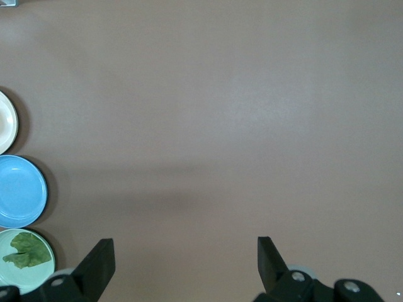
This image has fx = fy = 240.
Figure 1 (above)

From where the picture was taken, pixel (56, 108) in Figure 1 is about 64.2cm away.
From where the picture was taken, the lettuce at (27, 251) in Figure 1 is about 65.8cm away.
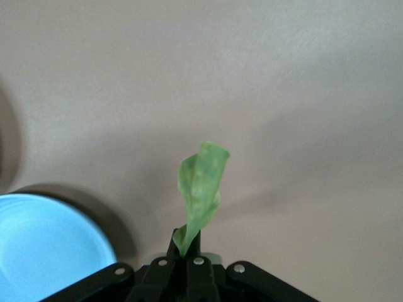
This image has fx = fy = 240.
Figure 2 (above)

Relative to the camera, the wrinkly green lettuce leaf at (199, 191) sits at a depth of 13.7cm.
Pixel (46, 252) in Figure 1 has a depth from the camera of 65.8cm.
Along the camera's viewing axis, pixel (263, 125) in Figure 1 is 61.3cm out.
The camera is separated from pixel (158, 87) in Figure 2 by 25.3cm.
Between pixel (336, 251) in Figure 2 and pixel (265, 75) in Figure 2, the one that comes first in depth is pixel (265, 75) in Figure 2.
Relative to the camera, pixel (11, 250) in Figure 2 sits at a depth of 29.0cm.
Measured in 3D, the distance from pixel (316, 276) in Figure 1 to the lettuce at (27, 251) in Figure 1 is 78.1cm.
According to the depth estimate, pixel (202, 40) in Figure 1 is 60.6cm from the camera.
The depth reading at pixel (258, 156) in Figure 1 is 62.0cm.
